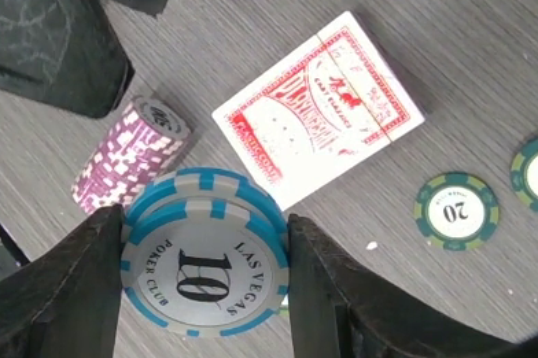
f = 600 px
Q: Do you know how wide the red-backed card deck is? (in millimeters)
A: 88
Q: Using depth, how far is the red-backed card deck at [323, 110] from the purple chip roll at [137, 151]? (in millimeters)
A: 101
